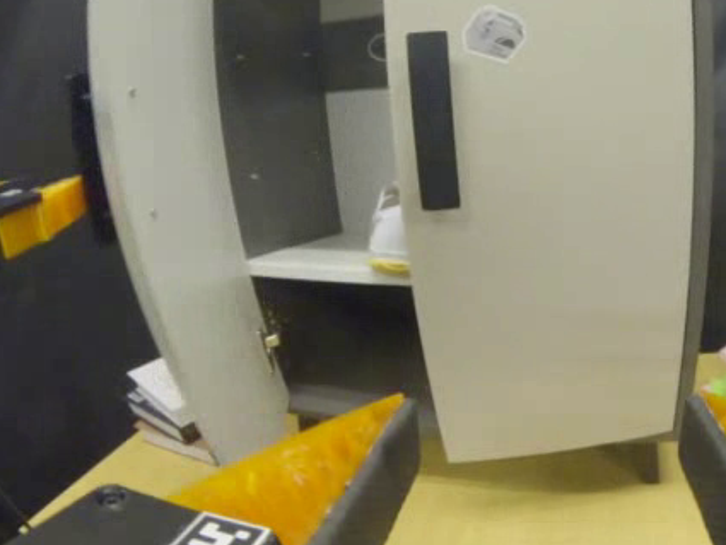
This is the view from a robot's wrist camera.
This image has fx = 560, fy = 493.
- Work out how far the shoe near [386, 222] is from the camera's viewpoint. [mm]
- 570 millimetres
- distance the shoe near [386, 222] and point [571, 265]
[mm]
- 207 millimetres
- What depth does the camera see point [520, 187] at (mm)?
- 417 millimetres
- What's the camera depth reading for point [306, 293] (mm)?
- 775 millimetres
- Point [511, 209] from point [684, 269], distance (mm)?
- 173 millimetres
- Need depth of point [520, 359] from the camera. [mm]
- 485 millimetres
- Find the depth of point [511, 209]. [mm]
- 425 millimetres
